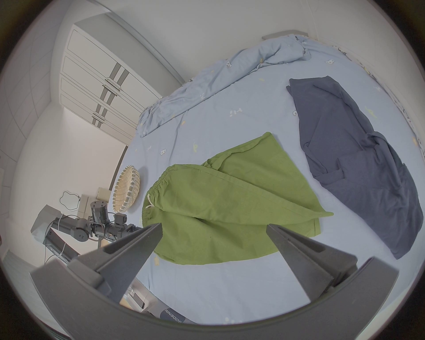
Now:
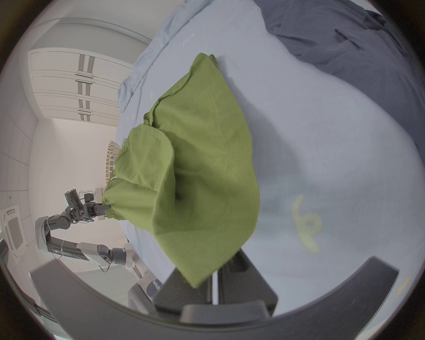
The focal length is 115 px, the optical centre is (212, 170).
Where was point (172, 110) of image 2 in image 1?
[237, 184]
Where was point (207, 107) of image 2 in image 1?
[265, 192]
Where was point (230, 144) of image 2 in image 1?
[277, 217]
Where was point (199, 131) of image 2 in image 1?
[259, 206]
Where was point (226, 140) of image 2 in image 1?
[275, 215]
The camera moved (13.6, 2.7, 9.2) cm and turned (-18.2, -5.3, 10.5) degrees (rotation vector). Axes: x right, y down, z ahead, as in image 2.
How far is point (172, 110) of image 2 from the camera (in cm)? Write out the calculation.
Same point in image 1: (237, 184)
Lens distortion: too large to triangulate
Depth ≈ 15.5 cm
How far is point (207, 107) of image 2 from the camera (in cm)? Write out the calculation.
Same point in image 1: (265, 192)
Lens distortion: too large to triangulate
Depth ≈ 12.2 cm
